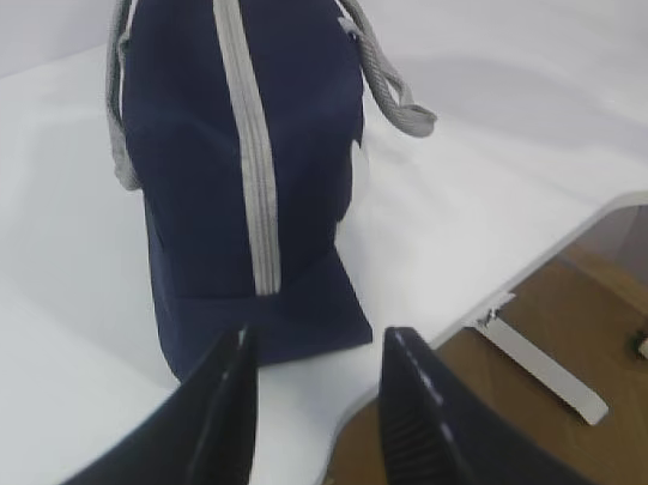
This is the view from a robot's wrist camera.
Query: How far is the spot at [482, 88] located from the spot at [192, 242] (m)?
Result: About 0.464 m
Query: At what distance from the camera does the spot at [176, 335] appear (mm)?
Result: About 351 mm
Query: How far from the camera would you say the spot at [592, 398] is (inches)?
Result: About 47.2 in
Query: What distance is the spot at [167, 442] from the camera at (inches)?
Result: About 3.0 in
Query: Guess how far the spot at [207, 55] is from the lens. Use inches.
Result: About 11.4 in
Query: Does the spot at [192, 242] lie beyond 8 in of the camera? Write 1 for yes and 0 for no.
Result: 1
